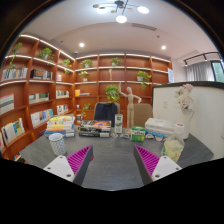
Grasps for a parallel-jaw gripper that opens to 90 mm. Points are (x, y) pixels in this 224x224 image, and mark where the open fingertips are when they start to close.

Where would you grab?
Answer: [[49, 143], [64, 139]]

